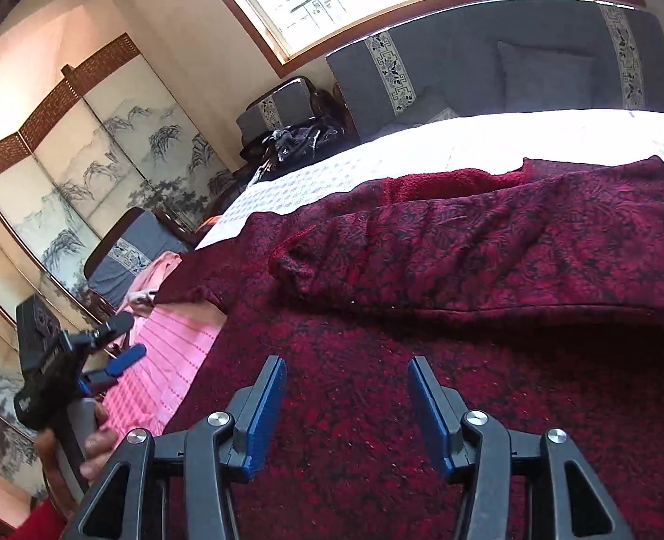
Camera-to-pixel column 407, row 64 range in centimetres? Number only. 93.3
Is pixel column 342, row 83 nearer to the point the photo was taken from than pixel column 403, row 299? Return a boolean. false
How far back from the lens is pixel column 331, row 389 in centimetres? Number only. 18.1
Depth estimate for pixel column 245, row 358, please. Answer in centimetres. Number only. 24.5
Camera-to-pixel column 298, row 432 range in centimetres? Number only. 16.7
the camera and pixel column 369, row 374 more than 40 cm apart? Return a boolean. false
